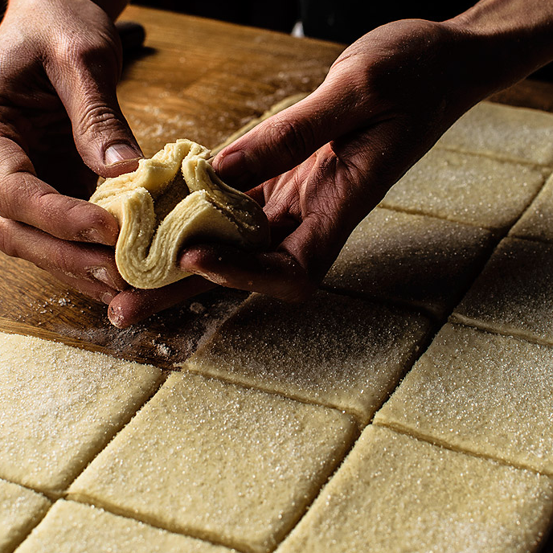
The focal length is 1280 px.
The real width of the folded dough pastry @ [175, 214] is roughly 6.3 centimetres.
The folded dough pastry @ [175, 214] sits 57.3 centimetres from the camera.
